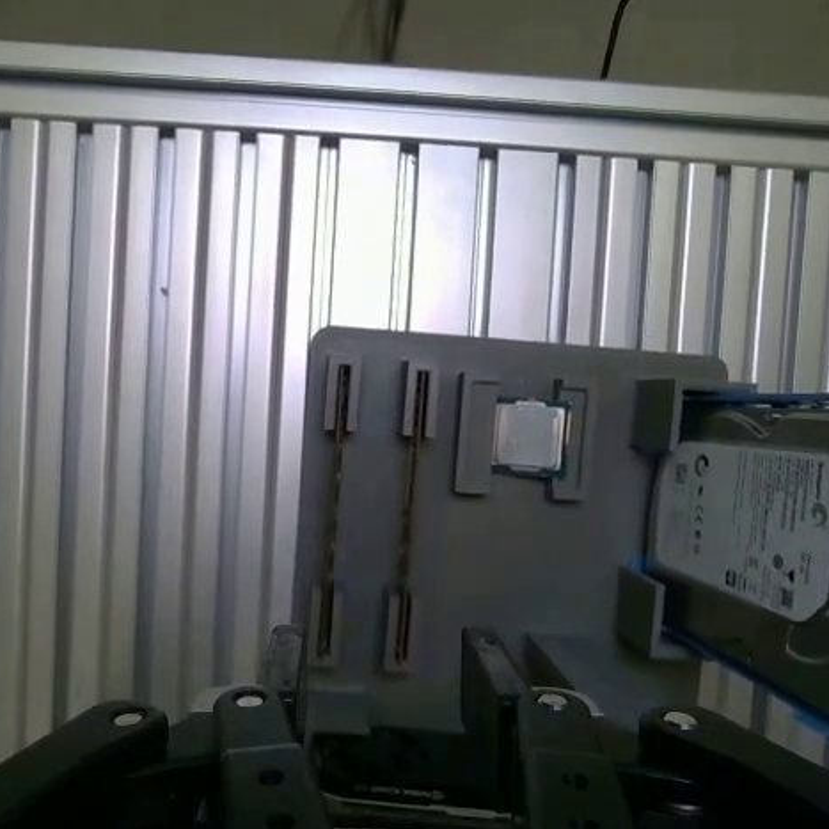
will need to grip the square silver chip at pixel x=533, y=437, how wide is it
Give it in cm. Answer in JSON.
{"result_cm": 3.3}
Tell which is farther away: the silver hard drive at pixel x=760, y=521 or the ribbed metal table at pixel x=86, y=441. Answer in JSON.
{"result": "ribbed metal table"}
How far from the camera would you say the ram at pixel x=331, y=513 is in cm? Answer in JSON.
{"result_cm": 34.1}
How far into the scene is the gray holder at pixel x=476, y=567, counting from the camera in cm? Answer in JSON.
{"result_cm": 34.4}
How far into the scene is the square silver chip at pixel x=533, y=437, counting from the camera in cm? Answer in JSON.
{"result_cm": 33.5}
